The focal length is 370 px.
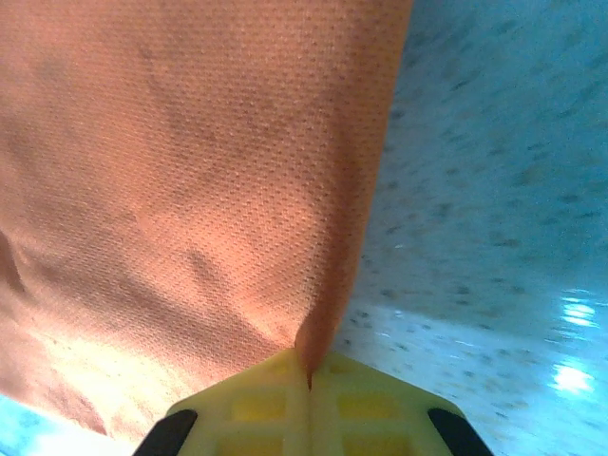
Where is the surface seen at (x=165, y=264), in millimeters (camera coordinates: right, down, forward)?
(-47, 11, 124)

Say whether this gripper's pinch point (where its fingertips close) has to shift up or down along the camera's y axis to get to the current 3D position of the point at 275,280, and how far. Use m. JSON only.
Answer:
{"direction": "up", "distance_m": 0.021}

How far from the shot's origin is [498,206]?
82mm

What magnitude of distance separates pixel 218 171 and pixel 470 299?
0.075m

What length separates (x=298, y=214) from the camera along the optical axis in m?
0.096

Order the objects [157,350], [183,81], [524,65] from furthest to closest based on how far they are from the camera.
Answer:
1. [157,350]
2. [183,81]
3. [524,65]

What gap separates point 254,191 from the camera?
10.0cm

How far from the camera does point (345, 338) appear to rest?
11.5 cm

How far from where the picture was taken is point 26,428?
0.861 feet

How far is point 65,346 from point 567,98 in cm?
19.9

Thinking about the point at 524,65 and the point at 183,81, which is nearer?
the point at 524,65

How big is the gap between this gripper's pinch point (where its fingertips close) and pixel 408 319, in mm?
31

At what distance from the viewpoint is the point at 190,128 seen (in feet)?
0.338

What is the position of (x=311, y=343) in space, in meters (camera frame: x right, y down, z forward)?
(0.001, 0.029, 0.096)

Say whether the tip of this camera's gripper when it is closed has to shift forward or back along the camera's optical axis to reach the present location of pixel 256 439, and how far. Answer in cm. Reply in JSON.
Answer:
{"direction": "back", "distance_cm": 3.5}

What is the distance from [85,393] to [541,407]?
189mm

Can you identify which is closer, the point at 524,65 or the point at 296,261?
the point at 524,65

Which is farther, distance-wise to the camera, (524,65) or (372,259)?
(372,259)

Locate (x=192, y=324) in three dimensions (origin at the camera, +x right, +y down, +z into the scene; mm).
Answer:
(-39, 32, 128)

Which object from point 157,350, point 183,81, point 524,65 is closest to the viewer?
point 524,65

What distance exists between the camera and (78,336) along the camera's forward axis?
0.513ft

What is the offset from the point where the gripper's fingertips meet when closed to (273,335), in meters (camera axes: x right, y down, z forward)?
(-0.011, -0.003, 0.020)

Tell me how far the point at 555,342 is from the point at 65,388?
0.685 feet

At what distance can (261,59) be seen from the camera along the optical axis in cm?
8.8

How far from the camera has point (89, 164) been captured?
12.3 cm

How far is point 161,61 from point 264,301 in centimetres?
7.3

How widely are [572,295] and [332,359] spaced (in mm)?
56
